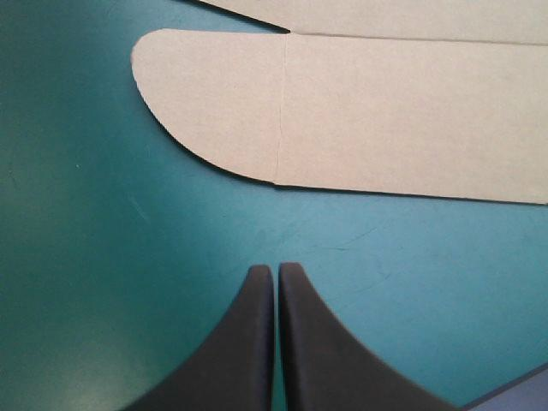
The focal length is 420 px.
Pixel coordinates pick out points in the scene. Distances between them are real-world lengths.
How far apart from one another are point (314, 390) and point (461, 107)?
230 millimetres

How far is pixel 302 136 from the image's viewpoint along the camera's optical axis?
9.69 inches

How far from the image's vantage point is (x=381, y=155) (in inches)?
9.51

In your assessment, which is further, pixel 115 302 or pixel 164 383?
pixel 115 302

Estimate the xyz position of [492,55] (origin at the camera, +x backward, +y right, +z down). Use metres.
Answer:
(-0.263, 0.136, -0.079)

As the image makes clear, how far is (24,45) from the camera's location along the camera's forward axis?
0.268 meters

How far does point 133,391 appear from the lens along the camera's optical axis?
0.203 metres

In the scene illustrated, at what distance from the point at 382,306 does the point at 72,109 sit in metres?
0.207

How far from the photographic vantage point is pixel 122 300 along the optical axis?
0.216 m

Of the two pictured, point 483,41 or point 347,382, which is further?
point 483,41

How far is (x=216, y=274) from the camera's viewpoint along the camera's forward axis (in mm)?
220

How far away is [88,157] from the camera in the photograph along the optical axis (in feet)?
0.795

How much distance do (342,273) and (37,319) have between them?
155 millimetres

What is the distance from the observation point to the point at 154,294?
0.217 meters

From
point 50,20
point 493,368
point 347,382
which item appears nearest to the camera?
point 347,382

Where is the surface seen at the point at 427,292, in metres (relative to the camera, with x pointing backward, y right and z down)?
(-0.217, 0.080, 0.055)

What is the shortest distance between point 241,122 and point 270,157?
28 mm

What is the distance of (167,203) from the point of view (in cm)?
23.3

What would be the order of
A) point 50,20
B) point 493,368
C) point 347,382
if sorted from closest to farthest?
1. point 347,382
2. point 493,368
3. point 50,20

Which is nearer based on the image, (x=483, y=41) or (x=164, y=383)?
(x=164, y=383)

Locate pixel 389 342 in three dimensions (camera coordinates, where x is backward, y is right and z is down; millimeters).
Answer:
(-209, 58, 78)

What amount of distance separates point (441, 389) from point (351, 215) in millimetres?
93
